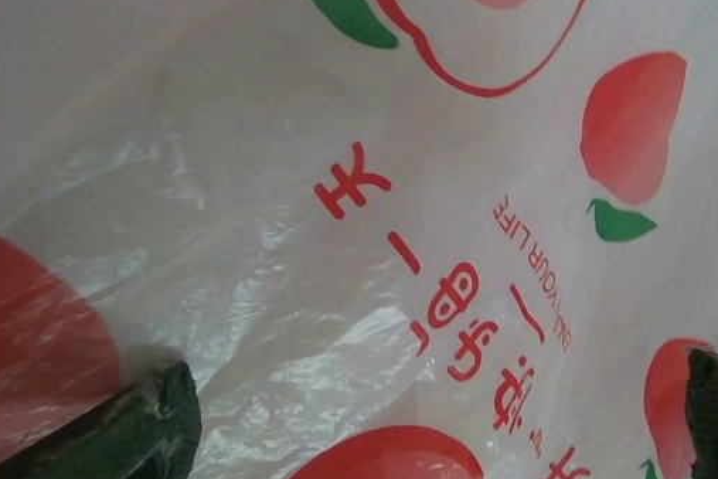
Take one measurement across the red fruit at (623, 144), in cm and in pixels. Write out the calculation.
Physical span ≈ 4.2 cm
Edges: (613, 193), (643, 56)
Span in pixels = √((643 - 613)² + (193 - 56)²) = 140 px
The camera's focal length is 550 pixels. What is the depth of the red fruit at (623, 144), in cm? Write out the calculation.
Depth = focal length × physical span / span in pixels = 550 × 4.2 / 140 = 16.5 cm
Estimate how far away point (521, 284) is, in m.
0.144
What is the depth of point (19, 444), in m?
0.078
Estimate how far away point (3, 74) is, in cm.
7.0
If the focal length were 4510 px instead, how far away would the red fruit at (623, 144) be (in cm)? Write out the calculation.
Depth = focal length × physical span / span in pixels = 4510 × 4.2 / 140 = 135.3 cm
